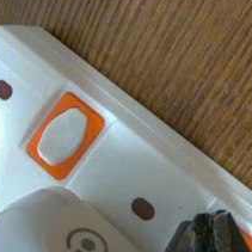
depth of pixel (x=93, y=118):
11.2cm
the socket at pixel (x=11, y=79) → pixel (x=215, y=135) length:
6.2cm
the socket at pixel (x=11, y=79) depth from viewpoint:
12.1cm
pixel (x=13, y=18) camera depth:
14.8cm
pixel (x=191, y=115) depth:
11.8cm
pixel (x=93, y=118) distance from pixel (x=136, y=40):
3.0cm
